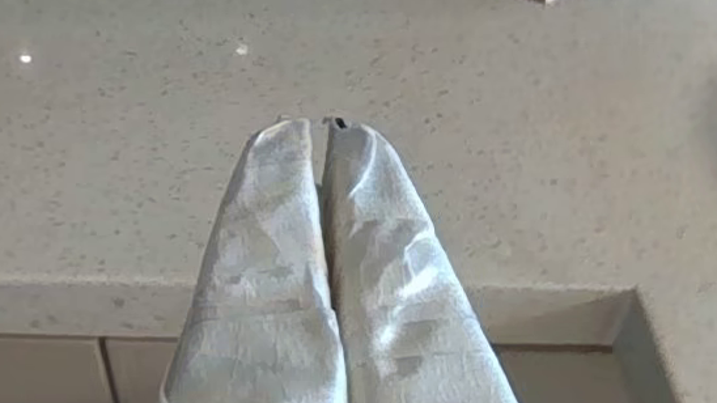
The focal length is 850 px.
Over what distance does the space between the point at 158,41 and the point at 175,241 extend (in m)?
0.143

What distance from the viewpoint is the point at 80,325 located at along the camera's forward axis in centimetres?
35.3

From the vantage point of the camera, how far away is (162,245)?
354 mm

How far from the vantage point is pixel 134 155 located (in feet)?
1.277

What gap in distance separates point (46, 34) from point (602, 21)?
310mm

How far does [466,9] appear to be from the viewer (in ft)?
1.606

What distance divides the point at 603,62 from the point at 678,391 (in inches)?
7.78

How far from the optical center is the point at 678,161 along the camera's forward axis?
41.9 cm

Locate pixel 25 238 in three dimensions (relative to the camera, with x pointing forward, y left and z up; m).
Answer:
(0.348, 0.144, -0.016)

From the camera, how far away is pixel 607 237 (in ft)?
1.257

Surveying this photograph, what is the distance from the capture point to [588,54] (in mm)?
469

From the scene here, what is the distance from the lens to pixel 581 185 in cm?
40.3

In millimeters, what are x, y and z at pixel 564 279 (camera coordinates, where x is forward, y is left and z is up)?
(365, -84, -33)

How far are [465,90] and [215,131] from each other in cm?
13.0

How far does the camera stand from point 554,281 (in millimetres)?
364

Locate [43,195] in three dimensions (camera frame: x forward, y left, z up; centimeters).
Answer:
(36.6, 14.3, 0.2)

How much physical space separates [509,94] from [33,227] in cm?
24.4
